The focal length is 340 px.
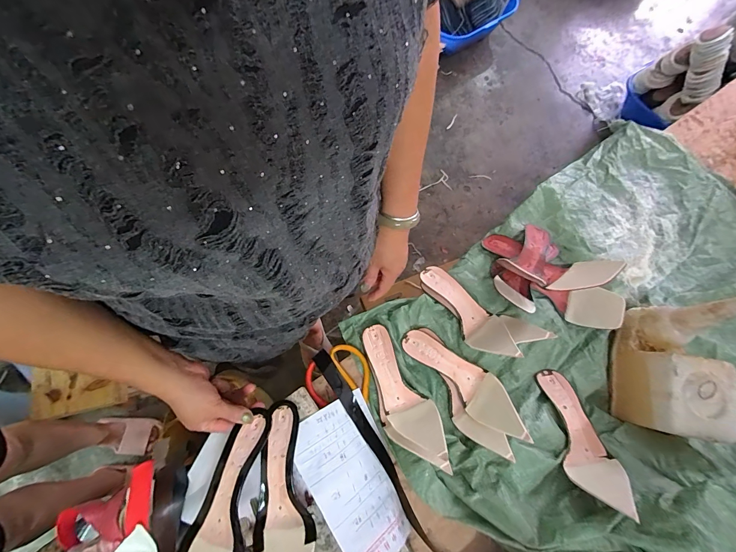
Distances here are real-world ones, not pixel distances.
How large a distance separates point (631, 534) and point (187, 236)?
57.1 centimetres

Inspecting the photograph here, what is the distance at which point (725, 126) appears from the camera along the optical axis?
0.803 meters

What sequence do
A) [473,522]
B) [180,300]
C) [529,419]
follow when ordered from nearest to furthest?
[180,300]
[473,522]
[529,419]

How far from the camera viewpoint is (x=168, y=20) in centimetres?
12.6

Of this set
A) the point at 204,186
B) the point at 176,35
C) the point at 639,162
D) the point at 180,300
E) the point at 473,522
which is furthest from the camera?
the point at 639,162

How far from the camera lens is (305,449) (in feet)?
1.590

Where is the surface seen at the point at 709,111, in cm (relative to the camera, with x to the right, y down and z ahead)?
(82.4, -39.6, 81.2)

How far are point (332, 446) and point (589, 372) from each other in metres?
0.454

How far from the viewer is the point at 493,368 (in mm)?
602

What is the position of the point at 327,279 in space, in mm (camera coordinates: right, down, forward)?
(-38, 3, 315)

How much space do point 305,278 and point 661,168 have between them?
2.878ft

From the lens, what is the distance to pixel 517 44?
1831 millimetres

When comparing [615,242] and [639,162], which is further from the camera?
[639,162]

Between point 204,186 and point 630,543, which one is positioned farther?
point 630,543

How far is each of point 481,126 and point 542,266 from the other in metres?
1.300

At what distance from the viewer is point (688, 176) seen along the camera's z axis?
744 mm

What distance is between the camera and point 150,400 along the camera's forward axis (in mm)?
1159

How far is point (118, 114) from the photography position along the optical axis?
130 mm

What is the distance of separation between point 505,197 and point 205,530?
1552 mm

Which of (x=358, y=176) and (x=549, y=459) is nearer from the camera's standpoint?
(x=358, y=176)

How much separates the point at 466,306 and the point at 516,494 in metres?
0.290

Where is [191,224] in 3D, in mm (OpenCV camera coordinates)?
(-85, -25, 162)

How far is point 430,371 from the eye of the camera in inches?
22.96
